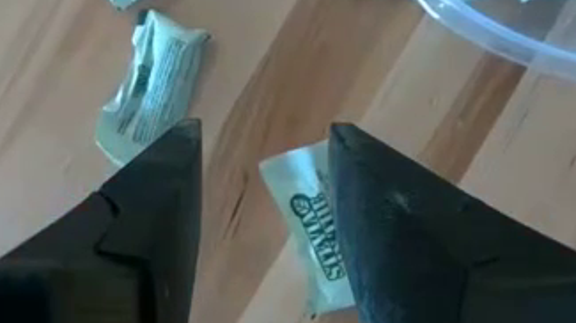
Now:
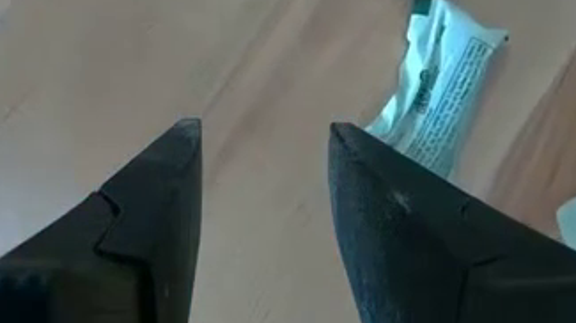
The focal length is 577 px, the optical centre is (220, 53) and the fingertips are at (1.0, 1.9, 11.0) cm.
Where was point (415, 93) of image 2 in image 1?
[135, 81]
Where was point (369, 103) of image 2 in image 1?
[110, 92]
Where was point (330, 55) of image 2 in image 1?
[79, 60]
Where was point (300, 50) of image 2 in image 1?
[58, 59]
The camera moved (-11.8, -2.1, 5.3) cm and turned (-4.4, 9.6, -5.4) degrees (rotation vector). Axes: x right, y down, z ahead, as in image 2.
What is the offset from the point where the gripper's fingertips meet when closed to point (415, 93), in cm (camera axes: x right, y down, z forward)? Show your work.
Same point in image 1: (135, 81)
Lens distortion: small
With the camera's turn undone = (135, 81) rotated by (4.4, -9.6, 5.4) degrees = (33, 24)
Disparity in x = 33 - 415 = -382 px
Pixels from centre = 33 - 220 = -187 px
Depth = (focal length * move right - pixels from centre * move ahead) / disparity = (577 * (-11.8) - (-187) * 5.3) / (-382) = (-6808.6 - (-991.1)) / (-382) = -5817.5 / (-382) = 15.2 cm
Right of the camera = (x - centre x) * depth / focal length = (415 - 220) * 15.2 / 577 = 5.1 cm
Down from the camera = (y - centre y) * depth / focal length = (93 - 53) * 15.2 / 577 = 1.1 cm
From the fingertips = (right, down, depth) - fingertips = (5.1, 1.1, 15.2) - (1.0, 1.9, 11.0) = (4.1, -0.8, 4.2) cm
Between the fingers? no
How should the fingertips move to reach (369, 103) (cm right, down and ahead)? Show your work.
Same point in image 1: (110, 92)
Lens distortion: small
With the camera's turn undone = (110, 92) rotated by (4.4, -9.6, 5.4) degrees = (5, 33)
Disparity in x = 5 - 369 = -364 px
Pixels from centre = 5 - 220 = -215 px
Depth = (focal length * move right - pixels from centre * move ahead) / disparity = (577 * (-11.8) - (-215) * 5.3) / (-364) = (-6808.6 - (-1139.5)) / (-364) = -5669.1 / (-364) = 15.6 cm
Right of the camera = (x - centre x) * depth / focal length = (369 - 220) * 15.6 / 577 = 4.0 cm
Down from the camera = (y - centre y) * depth / focal length = (103 - 53) * 15.6 / 577 = 1.4 cm
From the fingertips = (right, down, depth) - fingertips = (4.0, 1.4, 15.6) - (1.0, 1.9, 11.0) = (3.0, -0.5, 4.6) cm
Between the fingers? no
